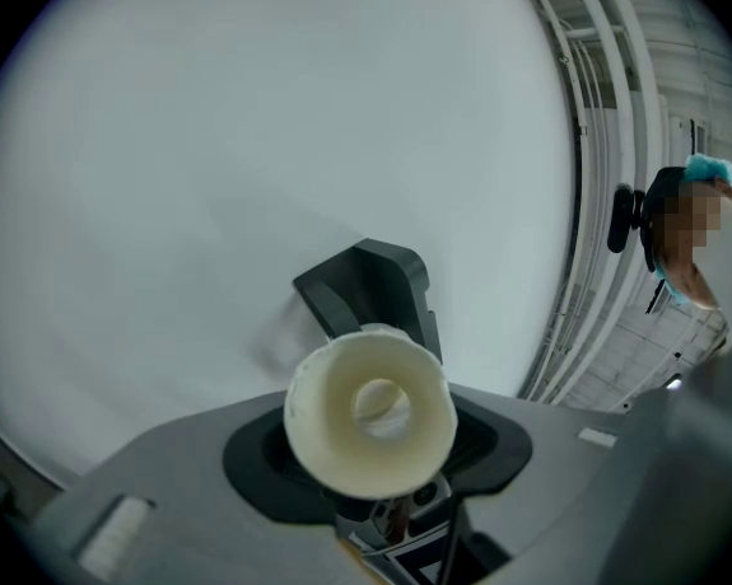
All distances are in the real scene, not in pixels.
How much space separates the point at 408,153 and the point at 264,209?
0.648ft

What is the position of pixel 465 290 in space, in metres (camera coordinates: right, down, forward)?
(0.220, -0.004, 0.394)

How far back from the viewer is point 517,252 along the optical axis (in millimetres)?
480

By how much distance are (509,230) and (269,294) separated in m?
0.559

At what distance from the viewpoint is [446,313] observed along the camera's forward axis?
0.384m

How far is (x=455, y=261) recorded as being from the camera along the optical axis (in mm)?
345

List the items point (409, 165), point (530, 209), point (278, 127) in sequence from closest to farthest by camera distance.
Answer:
point (278, 127), point (409, 165), point (530, 209)

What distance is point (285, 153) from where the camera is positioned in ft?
0.552

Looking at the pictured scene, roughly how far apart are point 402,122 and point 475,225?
23.9cm

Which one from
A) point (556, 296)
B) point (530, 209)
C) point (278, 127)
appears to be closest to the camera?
point (278, 127)

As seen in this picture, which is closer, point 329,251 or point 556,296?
point 329,251

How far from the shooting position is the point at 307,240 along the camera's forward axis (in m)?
0.210

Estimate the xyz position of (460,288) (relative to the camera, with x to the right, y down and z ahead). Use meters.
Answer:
(0.201, -0.010, 0.381)

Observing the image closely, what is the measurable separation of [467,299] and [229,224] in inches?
17.98

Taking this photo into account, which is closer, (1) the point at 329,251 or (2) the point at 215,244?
(2) the point at 215,244

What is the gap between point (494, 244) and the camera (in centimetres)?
39.9

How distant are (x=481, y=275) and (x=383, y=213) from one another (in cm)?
31.1

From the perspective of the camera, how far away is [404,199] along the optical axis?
24.8cm

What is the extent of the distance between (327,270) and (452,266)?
0.247 metres

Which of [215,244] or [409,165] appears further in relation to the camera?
[409,165]

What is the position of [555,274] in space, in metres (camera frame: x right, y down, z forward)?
(1.192, -0.119, 0.892)

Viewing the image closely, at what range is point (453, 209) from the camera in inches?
11.71

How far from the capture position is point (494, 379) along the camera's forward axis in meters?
0.877
